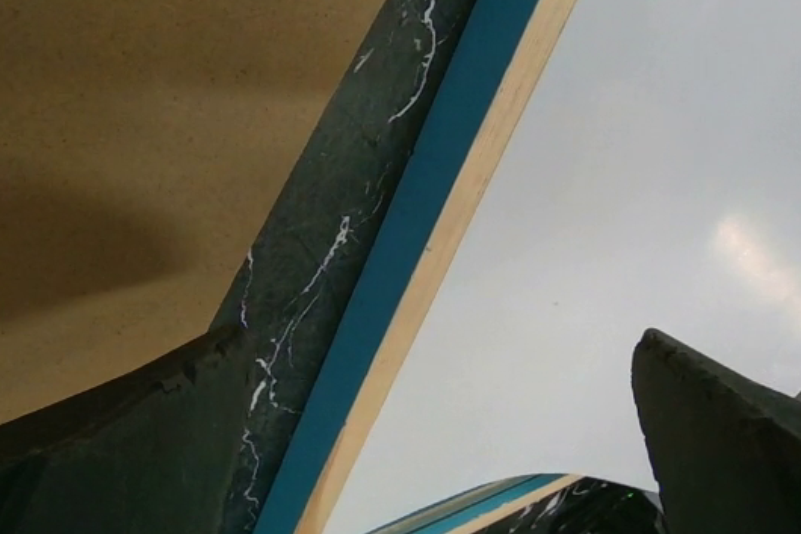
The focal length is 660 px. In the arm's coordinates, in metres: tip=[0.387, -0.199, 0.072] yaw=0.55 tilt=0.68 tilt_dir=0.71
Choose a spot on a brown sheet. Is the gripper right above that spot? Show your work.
Brown sheet: at (92, 38)
Going straight down, the gripper lands at: (318, 210)
Offset right in the image ≈ -0.038 m
Offset up in the image ≈ 0.063 m
Image right, in the arm's axes = (cos(yaw), sin(yaw)) = (cos(0.55), sin(0.55)) = (0.853, 0.523)
Image up, in the arm's axes = (-sin(yaw), cos(yaw)) = (-0.523, 0.853)
Move = offset right × image right + offset up × image up = -0.038 × (0.853, 0.523) + 0.063 × (-0.523, 0.853) = (-0.065, 0.034) m
Target = tip + move = (0.387, -0.199) + (-0.065, 0.034) = (0.322, -0.165) m
Distance to move = √((-0.065)² + 0.034²) = 0.073 m
Lined up (within 0.02 m)? 0.073 ≥ 0.02, so no
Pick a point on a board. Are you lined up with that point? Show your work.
Board: at (733, 59)
Going straight down, the gripper lands at: (318, 210)
Offset right in the image ≈ 0.174 m
Offset up in the image ≈ -0.005 m (measured parallel to the ground, though from here the point appears above the landing spot)
Image right, in the arm's axes = (cos(yaw), sin(yaw)) = (cos(0.55), sin(0.55)) = (0.853, 0.523)
Image up, in the arm's axes = (-sin(yaw), cos(yaw)) = (-0.523, 0.853)
Move = offset right × image right + offset up × image up = 0.174 × (0.853, 0.523) + (-0.005) × (-0.523, 0.853) = (0.151, 0.087) m
Target = tip + move = (0.387, -0.199) + (0.151, 0.087) = (0.538, -0.112) m
Distance to move = √(0.151² + 0.087²) = 0.174 m
Lined up (within 0.02 m)? 0.174 ≥ 0.02, so no
